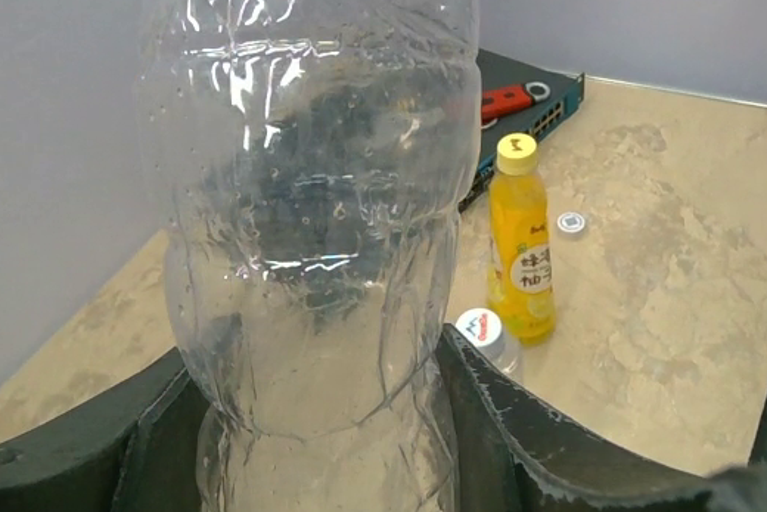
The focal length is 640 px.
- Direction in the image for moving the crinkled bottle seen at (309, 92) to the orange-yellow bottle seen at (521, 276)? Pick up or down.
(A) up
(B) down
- (B)
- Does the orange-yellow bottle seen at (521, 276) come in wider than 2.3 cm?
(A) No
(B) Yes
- (B)
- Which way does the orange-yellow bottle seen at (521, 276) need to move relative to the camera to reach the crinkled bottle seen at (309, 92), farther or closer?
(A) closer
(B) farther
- (A)
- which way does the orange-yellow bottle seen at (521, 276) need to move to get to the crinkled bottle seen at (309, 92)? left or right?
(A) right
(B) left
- (B)
